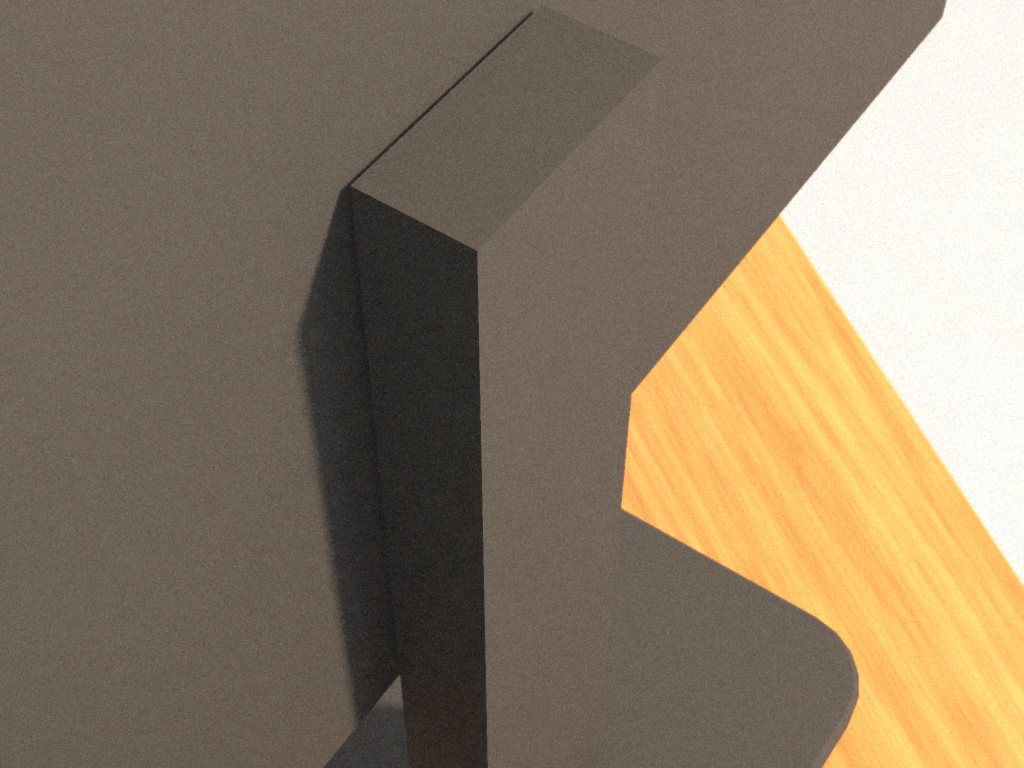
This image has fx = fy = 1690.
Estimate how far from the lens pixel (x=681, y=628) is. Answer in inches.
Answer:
20.9
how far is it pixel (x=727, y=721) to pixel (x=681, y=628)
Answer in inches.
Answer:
1.3
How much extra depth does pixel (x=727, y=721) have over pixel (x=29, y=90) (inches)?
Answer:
12.2
